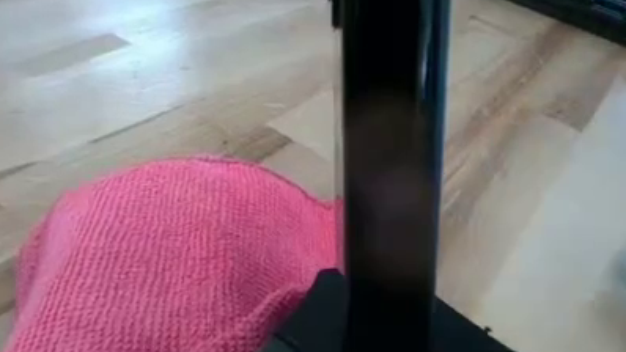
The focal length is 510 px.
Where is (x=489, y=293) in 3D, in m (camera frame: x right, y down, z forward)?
(0.070, 0.047, 0.197)

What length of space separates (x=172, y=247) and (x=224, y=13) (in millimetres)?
274

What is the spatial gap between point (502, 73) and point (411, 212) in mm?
346

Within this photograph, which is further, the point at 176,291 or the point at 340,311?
the point at 176,291

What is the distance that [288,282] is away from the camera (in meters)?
0.14

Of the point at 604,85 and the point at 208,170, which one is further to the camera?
the point at 604,85

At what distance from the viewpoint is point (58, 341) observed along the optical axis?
0.360ft

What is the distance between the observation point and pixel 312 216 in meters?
0.17

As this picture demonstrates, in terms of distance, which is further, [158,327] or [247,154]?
[247,154]

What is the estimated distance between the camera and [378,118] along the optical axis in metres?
0.07

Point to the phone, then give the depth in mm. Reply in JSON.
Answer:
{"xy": [387, 143], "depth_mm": 67}

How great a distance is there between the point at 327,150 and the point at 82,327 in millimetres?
163

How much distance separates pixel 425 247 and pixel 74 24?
0.31m

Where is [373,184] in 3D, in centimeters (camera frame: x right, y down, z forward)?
(0.8, 0.1, 6.9)

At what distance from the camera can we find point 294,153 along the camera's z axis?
24.9cm

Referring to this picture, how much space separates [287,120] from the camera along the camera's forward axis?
0.897ft

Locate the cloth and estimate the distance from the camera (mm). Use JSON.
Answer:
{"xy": [169, 278], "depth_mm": 128}

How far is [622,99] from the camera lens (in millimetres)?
381

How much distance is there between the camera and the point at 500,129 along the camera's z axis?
309mm
